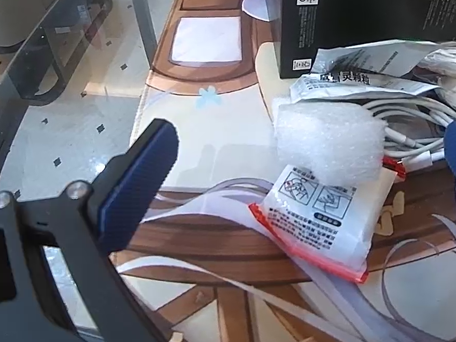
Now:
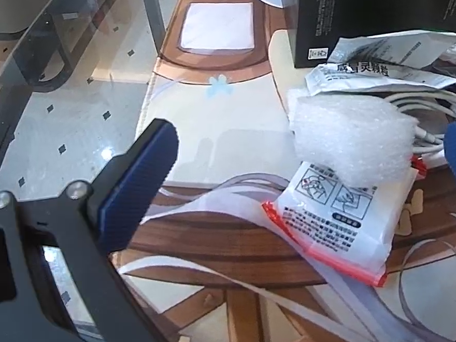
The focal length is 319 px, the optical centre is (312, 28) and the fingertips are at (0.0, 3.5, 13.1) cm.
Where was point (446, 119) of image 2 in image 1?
[427, 124]
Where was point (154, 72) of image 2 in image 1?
[147, 84]
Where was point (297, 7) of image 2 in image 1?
[280, 21]
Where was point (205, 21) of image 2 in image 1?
[195, 35]
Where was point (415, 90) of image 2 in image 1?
[393, 97]
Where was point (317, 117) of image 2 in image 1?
[296, 122]
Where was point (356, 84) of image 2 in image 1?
[335, 92]
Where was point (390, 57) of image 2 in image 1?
[370, 66]
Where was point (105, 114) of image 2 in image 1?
[99, 128]
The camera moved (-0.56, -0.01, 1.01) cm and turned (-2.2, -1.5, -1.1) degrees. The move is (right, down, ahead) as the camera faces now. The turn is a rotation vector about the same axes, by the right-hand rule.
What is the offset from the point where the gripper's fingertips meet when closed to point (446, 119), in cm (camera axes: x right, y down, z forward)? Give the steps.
Same point in image 1: (427, 124)
Lens distortion: too large to triangulate
Estimated depth ≈ 16.7 cm
Right of the camera ≈ 7.8 cm
Down from the camera ≈ 5.2 cm
From the fingertips = (right, down, depth) − fingertips = (7.8, 5.2, 16.7) − (0.0, 3.5, 13.1) = (7.8, 1.7, 3.6) cm
Is that point where the fingertips would close? no
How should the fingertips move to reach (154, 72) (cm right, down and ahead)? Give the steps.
Same point in image 1: (147, 84)
Lens distortion: too large to triangulate
Estimated depth ≈ 19.5 cm
Right of the camera ≈ -10.6 cm
Down from the camera ≈ 3.0 cm
From the fingertips = (right, down, depth) − fingertips = (-10.6, 3.0, 19.5) − (0.0, 3.5, 13.1) = (-10.6, -0.5, 6.4) cm
Is that point where the fingertips would close? no
